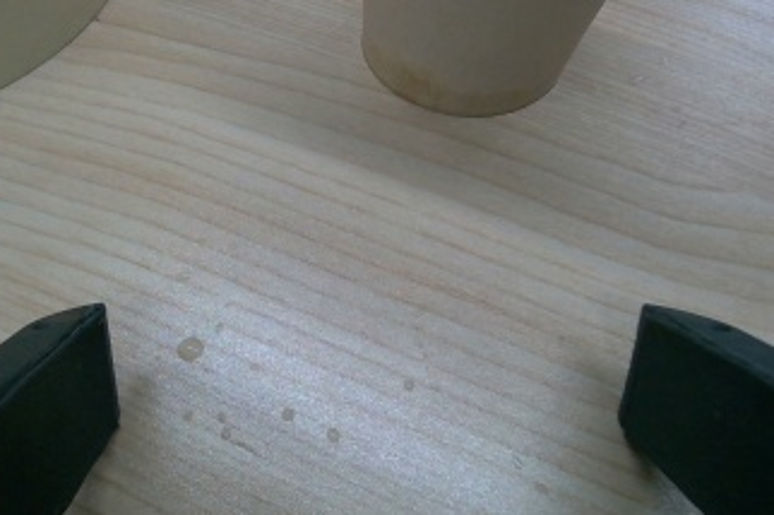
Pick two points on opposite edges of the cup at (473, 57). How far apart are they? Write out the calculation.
Real size ≈ 4.8 cm
Endpoints: (366, 57), (568, 57)
Apparent size = 568 − 366 = 202 px
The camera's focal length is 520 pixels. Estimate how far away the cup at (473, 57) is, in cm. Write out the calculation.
Distance from the camera = focal length × real size ÷ apparent size = 520 × 4.8 ÷ 202 = 12.4 cm
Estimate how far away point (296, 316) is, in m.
0.108
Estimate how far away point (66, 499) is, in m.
0.071
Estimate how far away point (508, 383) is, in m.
0.102
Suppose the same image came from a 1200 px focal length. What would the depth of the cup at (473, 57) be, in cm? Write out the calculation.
Distance from the camera = focal length × real size ÷ apparent size = 1200 × 4.8 ÷ 202 = 28.5 cm
